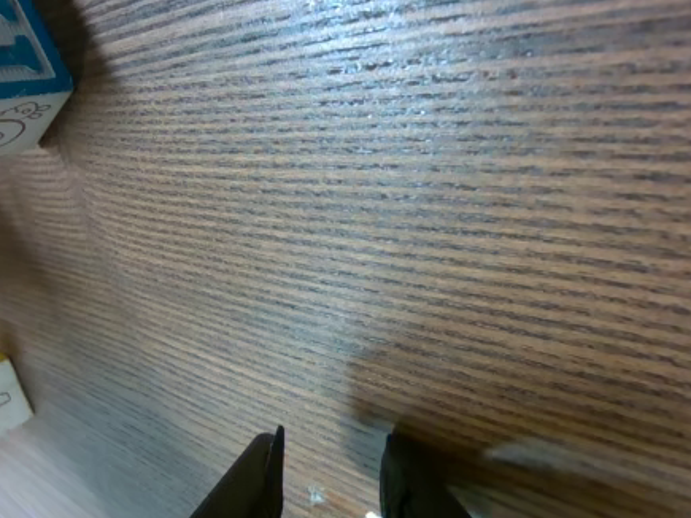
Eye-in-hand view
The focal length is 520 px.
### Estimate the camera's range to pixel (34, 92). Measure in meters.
about 0.104m

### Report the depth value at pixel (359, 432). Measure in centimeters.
about 10.0cm

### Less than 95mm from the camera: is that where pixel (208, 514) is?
yes

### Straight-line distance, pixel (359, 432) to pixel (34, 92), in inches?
about 3.7in

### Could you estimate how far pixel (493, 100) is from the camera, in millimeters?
about 63mm

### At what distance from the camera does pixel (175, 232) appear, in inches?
about 4.3in

